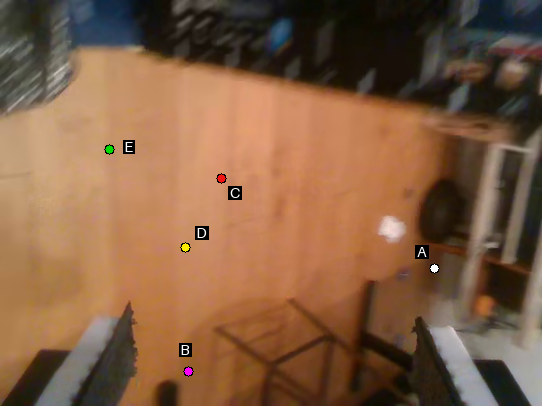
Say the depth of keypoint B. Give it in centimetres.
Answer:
About 83.9 centimetres.
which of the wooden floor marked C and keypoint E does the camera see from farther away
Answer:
The wooden floor marked C.
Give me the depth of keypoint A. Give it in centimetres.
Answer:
About 163.0 centimetres.
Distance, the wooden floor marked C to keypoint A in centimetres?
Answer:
About 107.6 centimetres.
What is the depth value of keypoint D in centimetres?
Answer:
About 74.3 centimetres.
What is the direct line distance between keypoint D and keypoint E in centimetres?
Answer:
About 21.9 centimetres.
